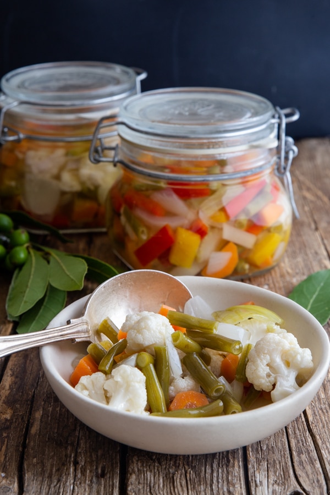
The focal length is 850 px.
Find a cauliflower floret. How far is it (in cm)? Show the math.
Location: (278, 364)
Edge pixels: (253, 384), (300, 347)
Span in pixels = √((300 - 253)² + (384 - 347)²) = 60 px
True span ≈ 2.9 cm
Depth = focal length · true span / span in pixels = 850 · 2.9 / 60 = 41.1 cm
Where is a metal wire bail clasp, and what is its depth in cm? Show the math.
Location: (286, 152)
Edge pixels: (284, 109), (297, 218)
Span in pixels = √((297 - 284)² + (218 - 109)²) = 110 px
True span ≈ 7.5 cm
Depth = focal length · true span / span in pixels = 850 · 7.5 / 110 = 58.0 cm
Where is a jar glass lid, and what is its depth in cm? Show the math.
Location: (196, 113)
Edge pixels: (120, 113), (274, 113)
Span in pixels = 274 - 120 = 154 px
True span ≈ 10.2 cm
Depth = focal length · true span / span in pixels = 850 · 10.2 / 154 = 56.3 cm
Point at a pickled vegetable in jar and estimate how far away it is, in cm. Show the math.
Location: (201, 183)
Edge pixels: (197, 88), (207, 276)
Span in pixels = √((207 - 197)² + (276 - 88)²) = 188 px
True span ≈ 12.0 cm
Depth = focal length · true span / span in pixels = 850 · 12.0 / 188 = 54.3 cm
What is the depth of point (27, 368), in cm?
47.9
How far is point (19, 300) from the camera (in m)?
0.521
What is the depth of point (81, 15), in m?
0.776
